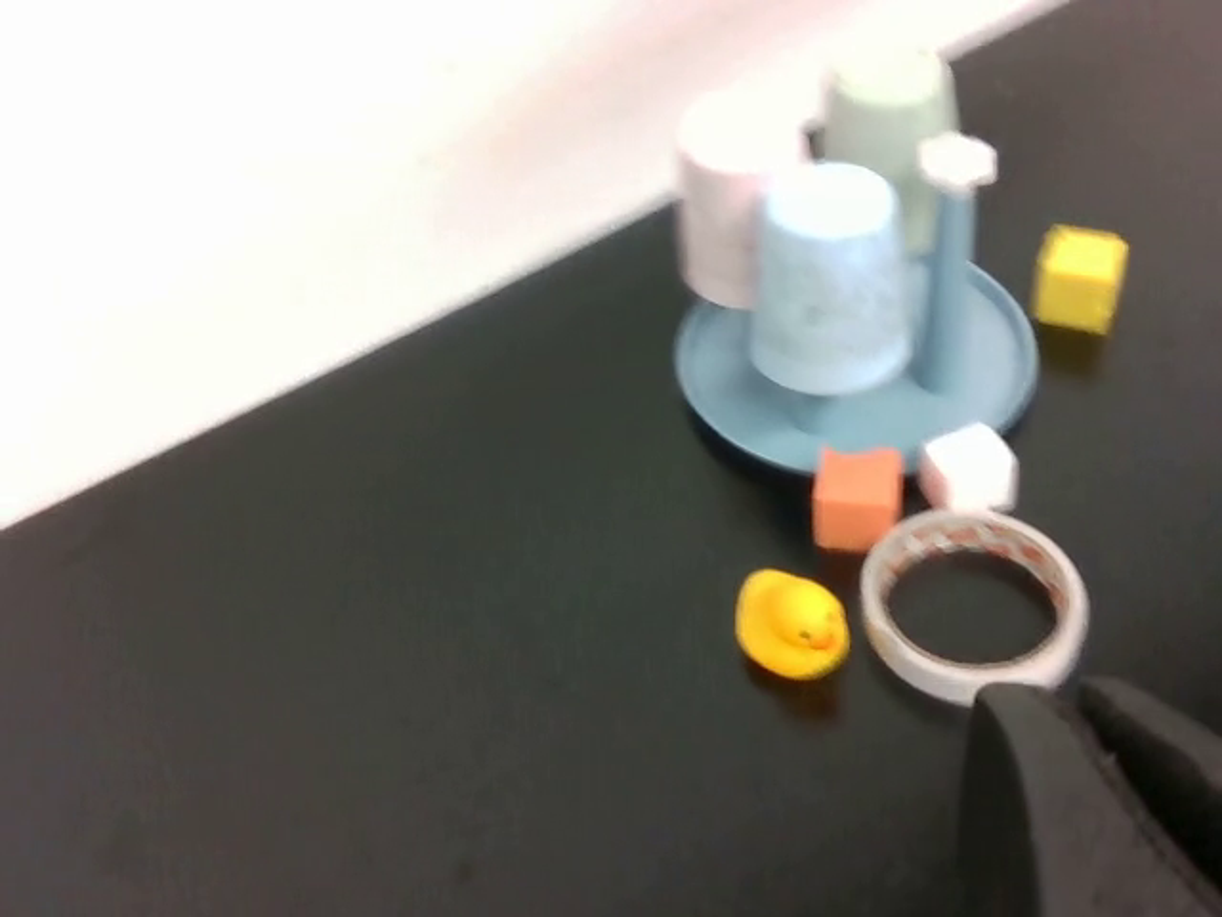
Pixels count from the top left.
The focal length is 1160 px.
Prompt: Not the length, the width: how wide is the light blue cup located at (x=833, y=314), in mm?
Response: around 67 mm

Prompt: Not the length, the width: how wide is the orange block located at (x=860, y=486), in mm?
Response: around 40 mm

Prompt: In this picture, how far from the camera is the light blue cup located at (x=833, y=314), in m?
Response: around 0.523 m

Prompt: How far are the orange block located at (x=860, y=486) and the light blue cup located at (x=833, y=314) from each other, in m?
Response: around 0.084 m

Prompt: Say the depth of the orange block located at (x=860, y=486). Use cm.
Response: around 55.1 cm

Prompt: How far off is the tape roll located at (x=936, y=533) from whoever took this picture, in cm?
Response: around 55.2 cm

